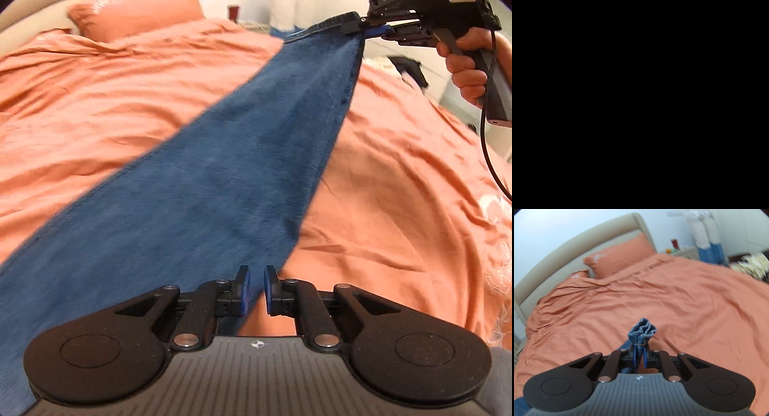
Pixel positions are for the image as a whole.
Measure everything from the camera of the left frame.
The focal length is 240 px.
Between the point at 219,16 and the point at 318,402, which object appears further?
the point at 219,16

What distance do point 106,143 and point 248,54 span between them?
43.2 cm

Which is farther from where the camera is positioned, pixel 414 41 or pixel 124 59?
pixel 124 59

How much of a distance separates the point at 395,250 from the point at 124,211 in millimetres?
270

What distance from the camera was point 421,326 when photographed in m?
0.056

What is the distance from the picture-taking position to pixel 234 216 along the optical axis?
0.219 m

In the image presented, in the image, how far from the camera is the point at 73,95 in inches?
14.43

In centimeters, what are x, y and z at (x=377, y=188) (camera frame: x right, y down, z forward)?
(14.4, -3.1, 25.6)

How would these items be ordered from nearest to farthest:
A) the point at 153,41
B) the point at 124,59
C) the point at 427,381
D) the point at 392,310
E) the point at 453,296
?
the point at 427,381
the point at 392,310
the point at 453,296
the point at 124,59
the point at 153,41

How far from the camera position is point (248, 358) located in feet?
0.177

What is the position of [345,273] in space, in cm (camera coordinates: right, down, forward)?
(7.6, 5.0, 18.8)

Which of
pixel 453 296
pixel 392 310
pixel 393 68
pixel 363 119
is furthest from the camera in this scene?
pixel 393 68

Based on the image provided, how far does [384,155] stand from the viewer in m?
0.295

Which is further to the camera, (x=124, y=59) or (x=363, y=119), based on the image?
(x=124, y=59)

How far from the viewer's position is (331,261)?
199 mm

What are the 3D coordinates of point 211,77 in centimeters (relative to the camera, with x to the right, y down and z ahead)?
(-8.7, -26.5, 39.9)

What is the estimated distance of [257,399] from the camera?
1.60 inches

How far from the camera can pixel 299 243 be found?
21.8 cm

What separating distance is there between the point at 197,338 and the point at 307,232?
6.96 inches

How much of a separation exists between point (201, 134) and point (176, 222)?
0.123 metres

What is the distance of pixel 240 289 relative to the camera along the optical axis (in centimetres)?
10.5

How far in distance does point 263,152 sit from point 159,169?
0.382 ft

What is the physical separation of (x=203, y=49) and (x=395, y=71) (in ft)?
4.032
